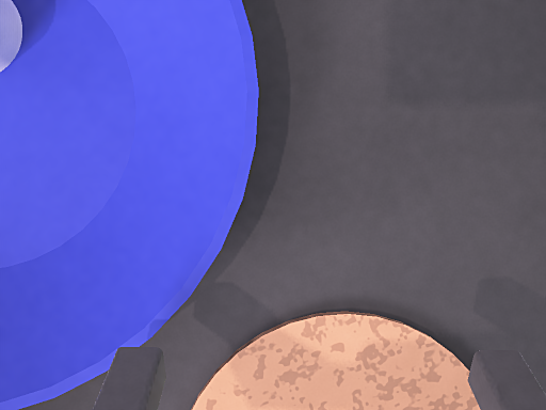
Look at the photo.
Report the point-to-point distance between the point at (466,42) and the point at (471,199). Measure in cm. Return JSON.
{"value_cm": 5.0}
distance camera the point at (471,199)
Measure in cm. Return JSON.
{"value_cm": 15.5}
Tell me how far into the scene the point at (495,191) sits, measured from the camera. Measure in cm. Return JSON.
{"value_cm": 15.6}
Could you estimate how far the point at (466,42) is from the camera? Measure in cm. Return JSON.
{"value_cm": 15.5}
